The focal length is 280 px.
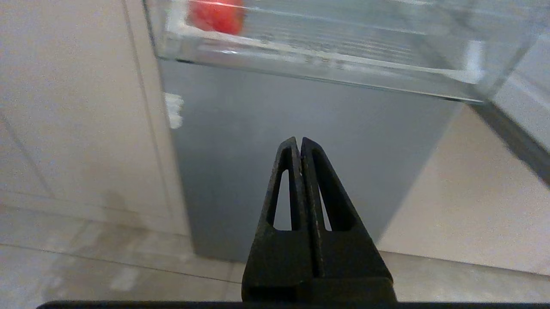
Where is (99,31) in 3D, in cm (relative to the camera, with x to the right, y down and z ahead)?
(-38.5, -27.0, 59.5)

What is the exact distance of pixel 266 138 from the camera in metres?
0.684

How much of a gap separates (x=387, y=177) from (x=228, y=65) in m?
0.503

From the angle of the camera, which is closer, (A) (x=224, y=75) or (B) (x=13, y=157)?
(A) (x=224, y=75)

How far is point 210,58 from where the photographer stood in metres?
0.547

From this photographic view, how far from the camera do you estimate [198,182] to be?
0.800 m

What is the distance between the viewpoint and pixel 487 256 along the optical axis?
3.708ft

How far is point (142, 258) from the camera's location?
1044mm

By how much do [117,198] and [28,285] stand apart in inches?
16.10

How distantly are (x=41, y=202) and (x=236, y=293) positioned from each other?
805 millimetres

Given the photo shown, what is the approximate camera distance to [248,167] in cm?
75.1

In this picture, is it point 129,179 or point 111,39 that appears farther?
point 129,179

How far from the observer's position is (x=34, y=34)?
60.5 centimetres

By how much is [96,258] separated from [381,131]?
1.090 metres

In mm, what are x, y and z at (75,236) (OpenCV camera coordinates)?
(-798, 322, 1088)

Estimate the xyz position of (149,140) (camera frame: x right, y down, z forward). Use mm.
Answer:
(-365, -45, 796)

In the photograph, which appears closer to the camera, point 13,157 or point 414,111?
point 414,111

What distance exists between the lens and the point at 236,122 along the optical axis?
0.656 meters

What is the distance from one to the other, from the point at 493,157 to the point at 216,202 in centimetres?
83.4

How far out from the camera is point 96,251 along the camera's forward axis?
1.051 m

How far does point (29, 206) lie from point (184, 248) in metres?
0.609
